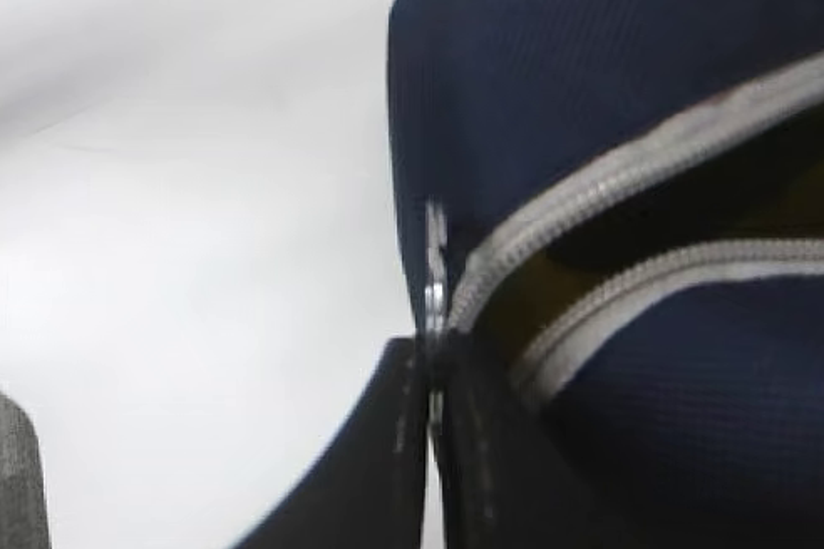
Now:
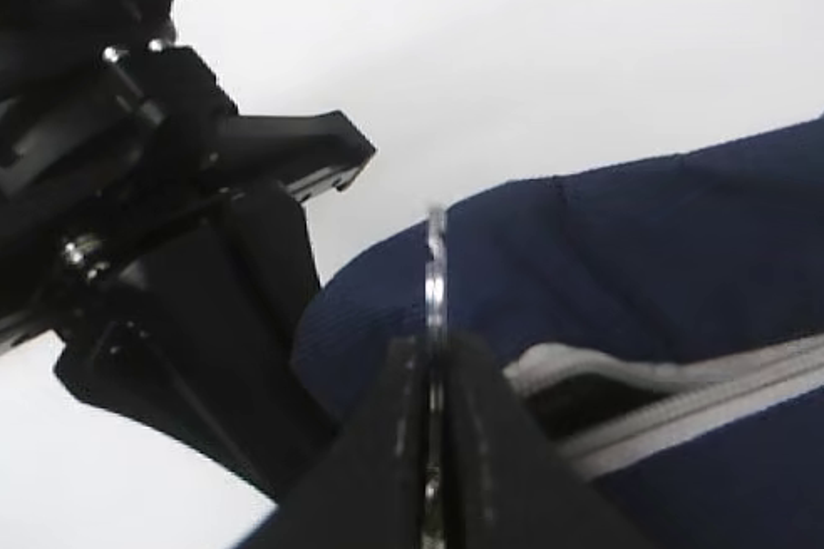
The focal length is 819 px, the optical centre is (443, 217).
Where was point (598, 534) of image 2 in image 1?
on the gripper
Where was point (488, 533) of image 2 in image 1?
on the gripper
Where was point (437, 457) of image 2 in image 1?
on the gripper
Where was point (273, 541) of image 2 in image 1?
on the gripper
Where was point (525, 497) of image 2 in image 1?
on the gripper
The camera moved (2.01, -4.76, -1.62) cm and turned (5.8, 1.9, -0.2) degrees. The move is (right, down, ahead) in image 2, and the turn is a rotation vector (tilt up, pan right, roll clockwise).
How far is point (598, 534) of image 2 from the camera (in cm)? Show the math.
Same point in image 1: it moves with the camera, so can't triangulate
Depth ≈ 7.1 cm
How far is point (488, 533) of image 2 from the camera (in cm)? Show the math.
Same point in image 1: it moves with the camera, so can't triangulate
Depth ≈ 7.1 cm
